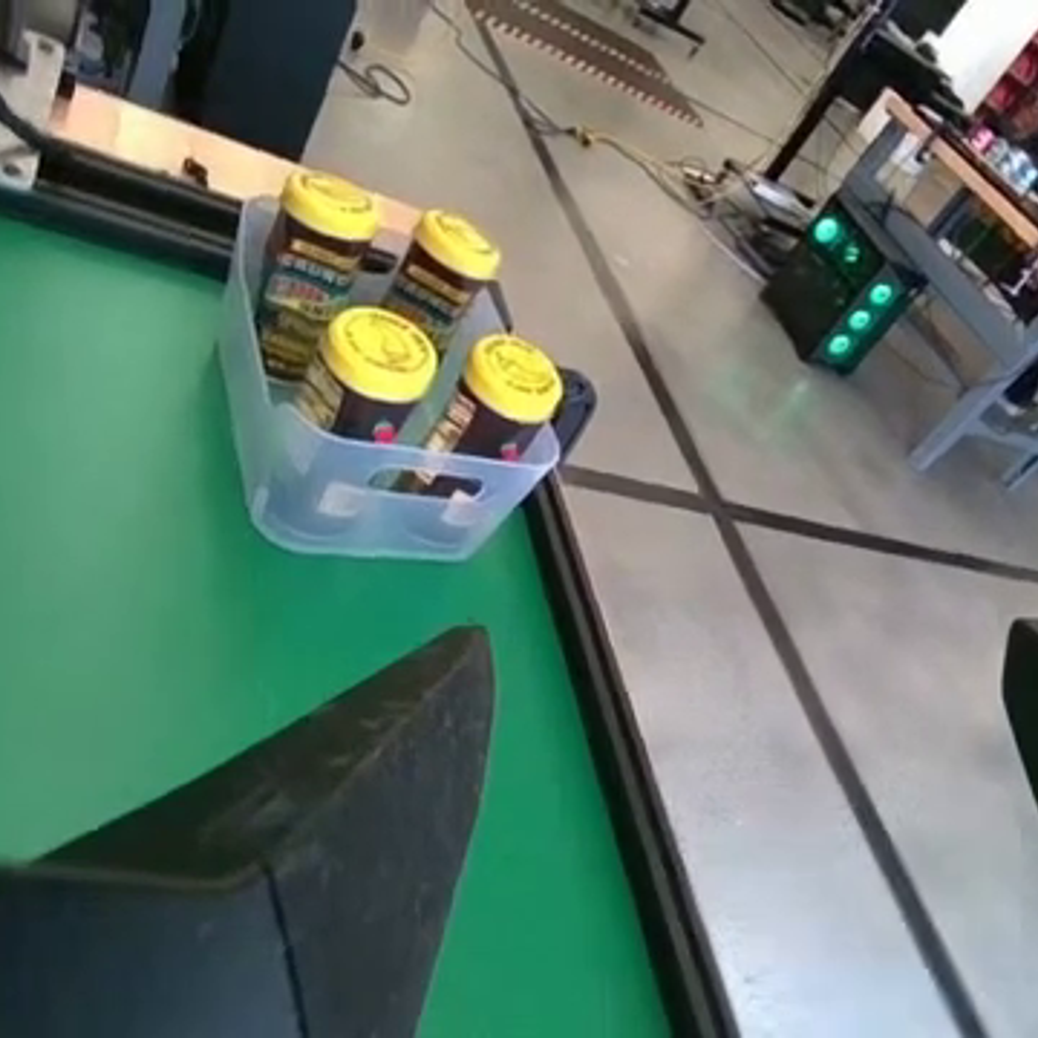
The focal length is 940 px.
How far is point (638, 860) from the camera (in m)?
0.42
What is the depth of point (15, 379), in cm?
43.5
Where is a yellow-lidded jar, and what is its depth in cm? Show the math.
Pixel: (321, 232)
Opposite edges: (279, 379), (338, 180)
Span in pixels = sqrt((338 - 279)^2 + (379 - 180)^2) = 208 px
Actual span ≈ 11.2 cm
Depth = focal length * actual span / span in pixels = 940 * 11.2 / 208 = 50.6 cm
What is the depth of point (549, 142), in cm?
359.2
